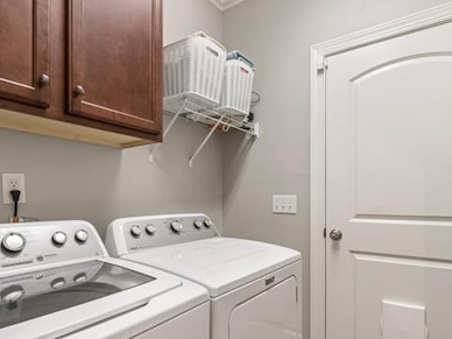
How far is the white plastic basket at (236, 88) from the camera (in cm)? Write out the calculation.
Opposite edges: (241, 60), (234, 116)
Actual span ≈ 36.1 cm
Span in pixels = √((241 − 234)² + (116 − 60)²) = 56 px
Focal length ≈ 300 px
Depth = focal length × actual span / span in pixels = 300 × 36.1 / 56 = 193.4 cm
